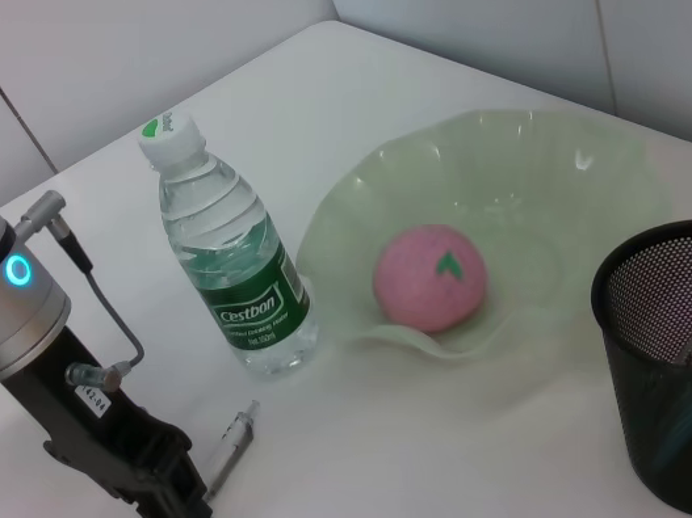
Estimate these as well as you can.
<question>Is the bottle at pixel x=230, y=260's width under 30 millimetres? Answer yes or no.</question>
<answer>no</answer>
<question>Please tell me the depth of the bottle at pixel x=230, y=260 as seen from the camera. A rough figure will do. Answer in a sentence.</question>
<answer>The bottle at pixel x=230, y=260 has a depth from the camera of 450 millimetres.</answer>
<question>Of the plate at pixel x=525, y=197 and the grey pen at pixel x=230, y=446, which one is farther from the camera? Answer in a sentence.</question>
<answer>Comparing how far the grey pen at pixel x=230, y=446 and the plate at pixel x=525, y=197 are from the camera, the farther is the plate.</answer>
